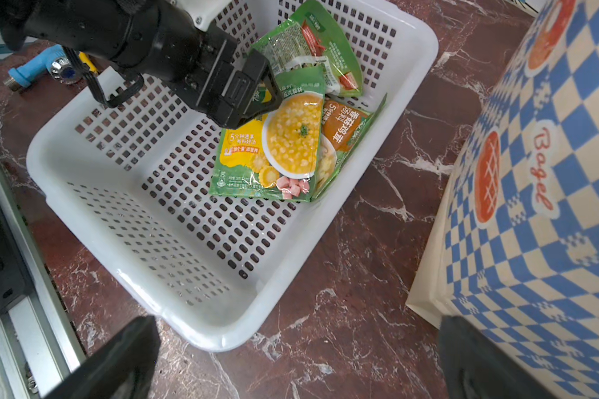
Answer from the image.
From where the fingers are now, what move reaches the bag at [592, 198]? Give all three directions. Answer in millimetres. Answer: 100 mm to the right, 32 mm up and 24 mm forward
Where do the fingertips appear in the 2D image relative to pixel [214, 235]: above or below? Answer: below
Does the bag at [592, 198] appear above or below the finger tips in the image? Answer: above
